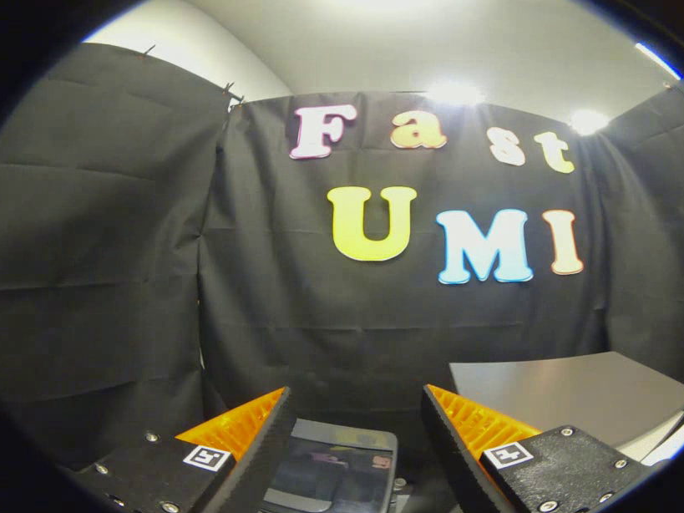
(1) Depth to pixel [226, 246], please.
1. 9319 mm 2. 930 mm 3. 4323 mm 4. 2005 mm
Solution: 2
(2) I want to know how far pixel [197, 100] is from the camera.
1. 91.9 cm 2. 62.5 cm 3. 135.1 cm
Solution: 1
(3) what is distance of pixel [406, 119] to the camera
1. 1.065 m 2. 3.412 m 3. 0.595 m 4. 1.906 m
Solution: 1
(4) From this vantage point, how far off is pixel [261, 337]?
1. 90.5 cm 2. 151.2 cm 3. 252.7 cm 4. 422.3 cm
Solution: 1
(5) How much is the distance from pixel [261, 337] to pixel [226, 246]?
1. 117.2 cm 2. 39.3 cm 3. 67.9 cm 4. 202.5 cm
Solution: 2
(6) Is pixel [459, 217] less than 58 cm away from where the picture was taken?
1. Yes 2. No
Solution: 2
